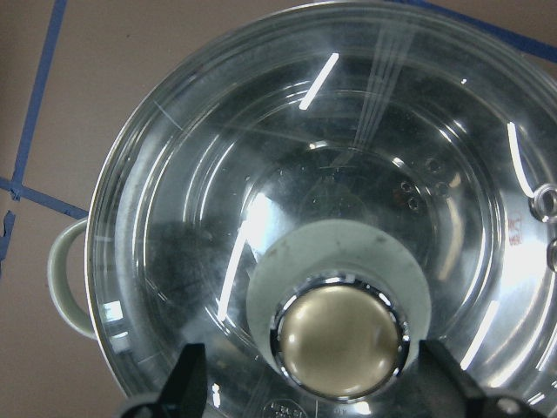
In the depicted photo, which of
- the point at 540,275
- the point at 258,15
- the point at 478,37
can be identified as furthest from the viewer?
the point at 258,15

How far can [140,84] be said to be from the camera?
32.0cm

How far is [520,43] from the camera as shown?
0.282m

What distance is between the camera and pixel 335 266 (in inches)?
5.44

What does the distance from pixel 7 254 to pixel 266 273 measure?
31.0 centimetres

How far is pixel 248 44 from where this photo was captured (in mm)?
177

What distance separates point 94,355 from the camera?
360 millimetres

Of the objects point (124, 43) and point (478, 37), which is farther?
point (124, 43)

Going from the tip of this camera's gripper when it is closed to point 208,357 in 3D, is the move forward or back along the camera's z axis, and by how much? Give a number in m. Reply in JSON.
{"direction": "forward", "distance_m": 0.055}

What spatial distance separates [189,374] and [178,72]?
0.123 meters

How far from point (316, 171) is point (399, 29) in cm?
8.3

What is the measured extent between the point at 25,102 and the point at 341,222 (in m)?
0.312

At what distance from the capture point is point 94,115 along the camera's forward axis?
32.8 cm

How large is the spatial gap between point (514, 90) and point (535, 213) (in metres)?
0.061

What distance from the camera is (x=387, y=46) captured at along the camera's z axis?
7.12 inches

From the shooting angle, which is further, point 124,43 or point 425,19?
point 124,43

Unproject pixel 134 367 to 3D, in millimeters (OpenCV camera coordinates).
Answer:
(-71, 77, 197)

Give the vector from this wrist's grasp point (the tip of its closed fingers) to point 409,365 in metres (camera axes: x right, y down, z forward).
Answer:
(0.040, 0.005, 0.001)

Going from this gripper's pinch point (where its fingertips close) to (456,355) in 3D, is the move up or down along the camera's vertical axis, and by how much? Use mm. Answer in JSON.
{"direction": "down", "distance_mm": 21}

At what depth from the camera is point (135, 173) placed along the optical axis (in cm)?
18.9

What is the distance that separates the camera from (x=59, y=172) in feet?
1.112

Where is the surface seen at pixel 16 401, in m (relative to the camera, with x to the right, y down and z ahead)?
(-0.249, 0.181, 0.377)

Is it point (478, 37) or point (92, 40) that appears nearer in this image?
point (478, 37)

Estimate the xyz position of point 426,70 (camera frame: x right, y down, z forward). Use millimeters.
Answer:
(66, -63, 185)

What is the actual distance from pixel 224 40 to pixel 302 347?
12.9 cm

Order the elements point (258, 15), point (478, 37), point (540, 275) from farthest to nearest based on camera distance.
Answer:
1. point (258, 15)
2. point (540, 275)
3. point (478, 37)

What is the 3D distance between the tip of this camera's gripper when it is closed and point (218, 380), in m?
0.079
